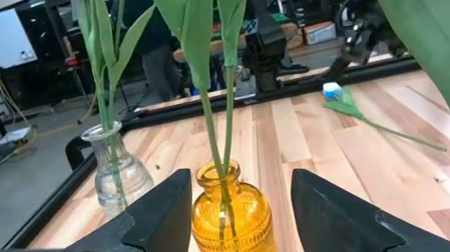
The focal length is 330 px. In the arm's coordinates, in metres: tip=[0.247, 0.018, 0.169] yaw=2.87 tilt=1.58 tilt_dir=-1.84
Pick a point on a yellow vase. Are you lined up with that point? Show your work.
Yellow vase: at (233, 231)
Where the gripper would land if lowered straight down: below the image
Gap right in the image ≈ -0.018 m
Gap up in the image ≈ 0.097 m
Image right, in the arm's axes = (cos(yaw), sin(yaw)) = (cos(2.87), sin(2.87)) = (-0.963, 0.268)
Image up, in the arm's axes = (-sin(yaw), cos(yaw)) = (-0.268, -0.963)
Move = gap right · image right + gap up · image up = -0.018 · (-0.963, 0.268) + 0.097 · (-0.268, -0.963) = (-0.009, -0.098) m
Goal = tip + move = (0.247, 0.018) + (-0.009, -0.098) = (0.238, -0.080) m
Distance to move = √((-0.009)² + (-0.098)²) = 0.098 m
Lined up (within 0.02 m)? 0.098 ≥ 0.02, so no
